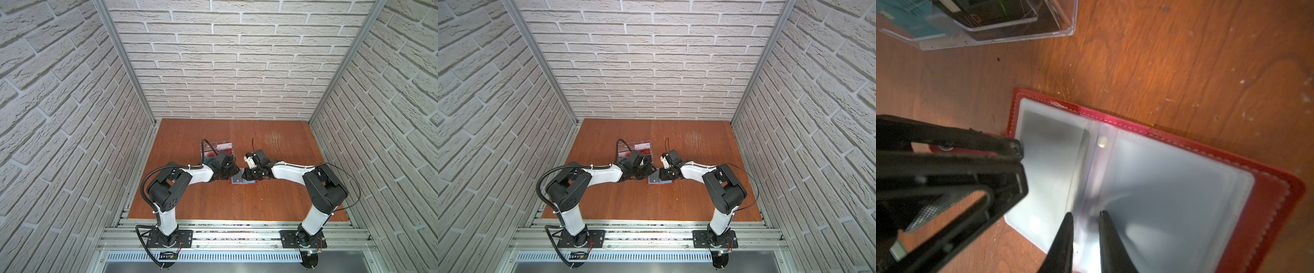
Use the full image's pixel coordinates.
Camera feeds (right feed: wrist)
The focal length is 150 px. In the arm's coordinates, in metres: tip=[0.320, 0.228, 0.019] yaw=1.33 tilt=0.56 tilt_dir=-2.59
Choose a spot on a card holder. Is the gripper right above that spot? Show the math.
Card holder: pixel (1266, 201)
Where the gripper would land: (1085, 218)
Gap right in the image: about 0.082 m
Gap up in the image: about 0.025 m
Image right, in the arm's axes = (cos(yaw), sin(yaw)) = (cos(1.33), sin(1.33)) = (0.238, 0.971)
Image up, in the arm's axes = (-sin(yaw), cos(yaw)) = (-0.971, 0.238)
Move = gap right * image right + gap up * image up = 0.082 * (0.238, 0.971) + 0.025 * (-0.971, 0.238) = (-0.005, 0.086) m
Target = tip + move = (0.320, 0.228) + (-0.005, 0.086) = (0.315, 0.314) m
Length of the move = sqrt((-0.005)^2 + 0.086^2) = 0.086 m
Lined up (within 0.02 m)? 0.086 >= 0.02, so no
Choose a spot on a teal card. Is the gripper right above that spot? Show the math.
Teal card: pixel (916, 21)
Where the gripper would land: (1085, 218)
Gap right in the image: about -0.152 m
Gap up in the image: about 0.139 m
Image right, in the arm's axes = (cos(yaw), sin(yaw)) = (cos(1.33), sin(1.33)) = (0.238, 0.971)
Image up, in the arm's axes = (-sin(yaw), cos(yaw)) = (-0.971, 0.238)
Move = gap right * image right + gap up * image up = -0.152 * (0.238, 0.971) + 0.139 * (-0.971, 0.238) = (-0.171, -0.115) m
Target = tip + move = (0.320, 0.228) + (-0.171, -0.115) = (0.149, 0.113) m
Length of the move = sqrt((-0.171)^2 + (-0.115)^2) = 0.206 m
Lined up (within 0.02 m)? 0.206 >= 0.02, so no
